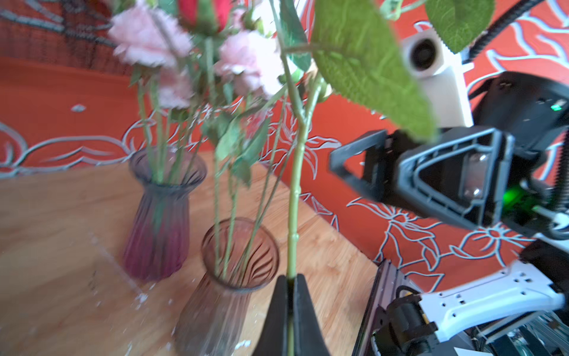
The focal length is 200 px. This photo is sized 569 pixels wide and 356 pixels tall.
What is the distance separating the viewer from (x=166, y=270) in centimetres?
36.7

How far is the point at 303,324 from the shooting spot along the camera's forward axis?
0.06 m

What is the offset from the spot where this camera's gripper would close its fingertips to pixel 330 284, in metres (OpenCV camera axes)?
(0.114, 0.231, 0.438)

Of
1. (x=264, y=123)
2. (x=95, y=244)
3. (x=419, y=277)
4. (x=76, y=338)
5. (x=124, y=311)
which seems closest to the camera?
(x=264, y=123)

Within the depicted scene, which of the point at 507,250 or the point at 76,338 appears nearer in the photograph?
the point at 76,338

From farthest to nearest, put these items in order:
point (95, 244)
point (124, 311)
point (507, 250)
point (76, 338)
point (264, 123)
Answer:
point (507, 250) → point (95, 244) → point (124, 311) → point (76, 338) → point (264, 123)

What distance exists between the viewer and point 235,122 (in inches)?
8.54

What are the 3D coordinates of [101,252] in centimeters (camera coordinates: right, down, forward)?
(-34.7, 13.9, 37.0)

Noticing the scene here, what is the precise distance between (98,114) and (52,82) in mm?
92

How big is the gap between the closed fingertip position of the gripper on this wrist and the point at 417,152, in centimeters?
10.9

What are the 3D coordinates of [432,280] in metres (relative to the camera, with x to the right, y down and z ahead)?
(0.478, 0.335, 0.660)

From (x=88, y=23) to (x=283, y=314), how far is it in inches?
23.11

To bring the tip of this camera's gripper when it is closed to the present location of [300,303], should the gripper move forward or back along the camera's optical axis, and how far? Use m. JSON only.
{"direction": "back", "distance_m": 0.025}

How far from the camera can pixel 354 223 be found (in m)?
0.77

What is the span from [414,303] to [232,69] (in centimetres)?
50.0

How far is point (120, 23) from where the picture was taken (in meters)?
0.20

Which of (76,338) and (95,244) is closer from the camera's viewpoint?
(76,338)

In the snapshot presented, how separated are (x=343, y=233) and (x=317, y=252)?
0.782 feet

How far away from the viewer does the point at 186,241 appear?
0.38 m

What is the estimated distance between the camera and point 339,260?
619mm

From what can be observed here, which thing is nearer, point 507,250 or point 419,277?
point 507,250

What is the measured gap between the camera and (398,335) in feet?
1.27

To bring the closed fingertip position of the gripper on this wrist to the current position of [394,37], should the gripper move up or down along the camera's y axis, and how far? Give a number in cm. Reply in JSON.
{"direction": "up", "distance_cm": 8.8}

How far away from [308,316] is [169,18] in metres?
0.29

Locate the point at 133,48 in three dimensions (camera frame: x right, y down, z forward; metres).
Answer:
(-0.162, -0.121, 0.208)

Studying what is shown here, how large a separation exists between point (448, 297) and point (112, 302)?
596mm

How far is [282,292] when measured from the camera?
8.2 centimetres
